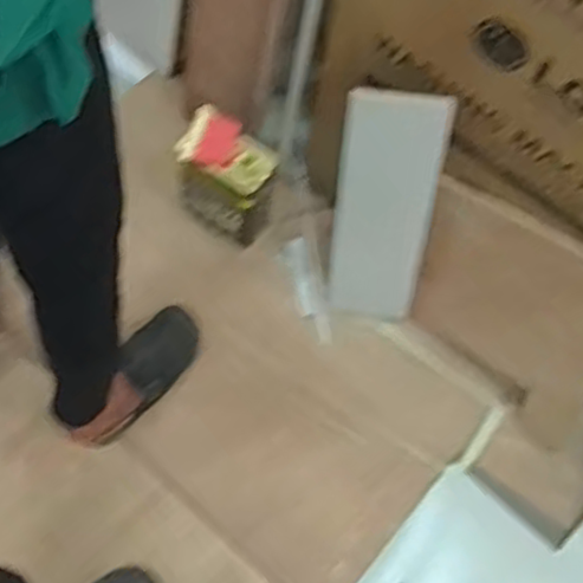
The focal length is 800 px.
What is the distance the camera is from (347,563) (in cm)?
140.9

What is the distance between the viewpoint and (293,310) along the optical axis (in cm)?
158.2

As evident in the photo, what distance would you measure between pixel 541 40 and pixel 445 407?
73.8 cm

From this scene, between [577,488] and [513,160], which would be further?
[577,488]

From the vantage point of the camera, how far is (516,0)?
0.96 m

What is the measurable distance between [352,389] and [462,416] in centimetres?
20.7

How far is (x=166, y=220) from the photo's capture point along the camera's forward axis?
5.274ft

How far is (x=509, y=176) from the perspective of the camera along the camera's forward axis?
1.24 metres

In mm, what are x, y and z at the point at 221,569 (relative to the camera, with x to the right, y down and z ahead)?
(-120, 475, 1406)

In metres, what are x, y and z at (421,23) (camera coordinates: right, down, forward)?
(0.183, -0.379, 1.118)

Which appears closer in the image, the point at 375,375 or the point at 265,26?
the point at 265,26

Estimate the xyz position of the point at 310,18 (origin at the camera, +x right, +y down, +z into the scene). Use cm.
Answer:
(3.0, -43.4, 125.4)

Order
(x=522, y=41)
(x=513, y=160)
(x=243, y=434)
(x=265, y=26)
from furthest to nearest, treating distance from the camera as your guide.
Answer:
(x=243, y=434) > (x=265, y=26) > (x=513, y=160) > (x=522, y=41)

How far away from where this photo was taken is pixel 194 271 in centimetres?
159.5

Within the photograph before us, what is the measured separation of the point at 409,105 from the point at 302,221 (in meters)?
0.50

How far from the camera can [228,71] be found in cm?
150.9

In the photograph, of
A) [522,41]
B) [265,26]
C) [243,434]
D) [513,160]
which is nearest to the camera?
[522,41]

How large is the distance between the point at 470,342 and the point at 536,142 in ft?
1.54

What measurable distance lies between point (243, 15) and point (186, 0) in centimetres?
22.2

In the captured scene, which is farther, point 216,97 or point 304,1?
point 216,97

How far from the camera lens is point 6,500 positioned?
1421 millimetres

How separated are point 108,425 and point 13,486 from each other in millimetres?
203

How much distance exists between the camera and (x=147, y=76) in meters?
1.73
